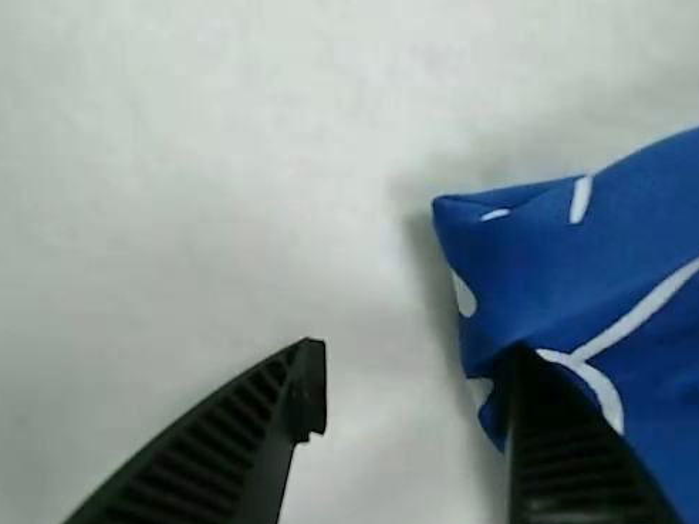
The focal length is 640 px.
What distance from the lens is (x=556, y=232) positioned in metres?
0.124

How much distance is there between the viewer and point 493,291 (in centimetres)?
12.7

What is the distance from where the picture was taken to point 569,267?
12.5cm

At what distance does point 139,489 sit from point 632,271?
9.5 centimetres

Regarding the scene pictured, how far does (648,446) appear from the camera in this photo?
0.443ft

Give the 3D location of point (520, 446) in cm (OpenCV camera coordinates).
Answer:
(2.6, 2.8, 9.7)

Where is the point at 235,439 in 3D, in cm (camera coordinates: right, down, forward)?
(-1.8, 2.7, 9.9)

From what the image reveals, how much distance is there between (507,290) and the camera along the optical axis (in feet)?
0.417

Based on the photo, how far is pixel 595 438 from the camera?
0.323 feet

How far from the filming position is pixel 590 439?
0.098 m

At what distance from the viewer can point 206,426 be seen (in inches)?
3.94

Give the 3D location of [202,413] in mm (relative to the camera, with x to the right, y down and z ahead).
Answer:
(-24, 24, 103)

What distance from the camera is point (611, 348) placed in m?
0.131
